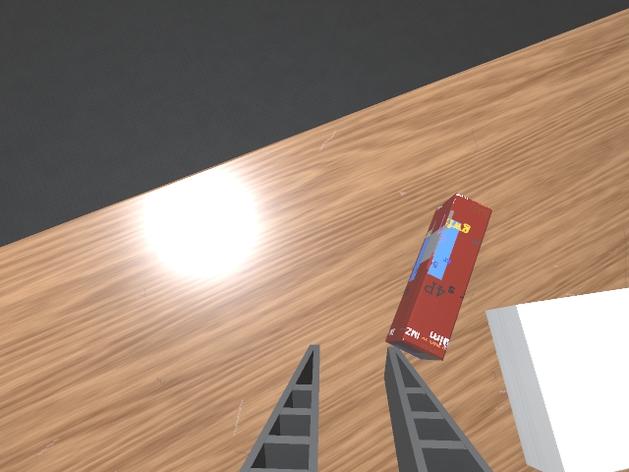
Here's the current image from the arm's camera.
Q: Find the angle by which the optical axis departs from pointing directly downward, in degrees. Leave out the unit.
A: 18
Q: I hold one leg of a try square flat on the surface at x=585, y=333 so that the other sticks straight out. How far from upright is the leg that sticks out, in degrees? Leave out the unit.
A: 0
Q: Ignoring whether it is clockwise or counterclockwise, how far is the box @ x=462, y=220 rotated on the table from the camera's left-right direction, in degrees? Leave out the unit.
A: 65
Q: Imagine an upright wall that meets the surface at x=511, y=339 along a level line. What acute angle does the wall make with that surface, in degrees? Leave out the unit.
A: 0
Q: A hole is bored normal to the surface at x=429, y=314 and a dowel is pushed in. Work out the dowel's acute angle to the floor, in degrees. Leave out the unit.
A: 90
